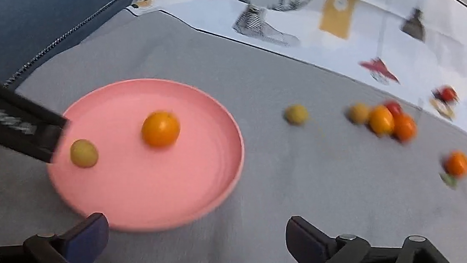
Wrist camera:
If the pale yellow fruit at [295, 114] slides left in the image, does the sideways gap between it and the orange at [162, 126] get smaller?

Yes.

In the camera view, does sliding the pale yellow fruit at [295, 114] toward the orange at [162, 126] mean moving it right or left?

Left.

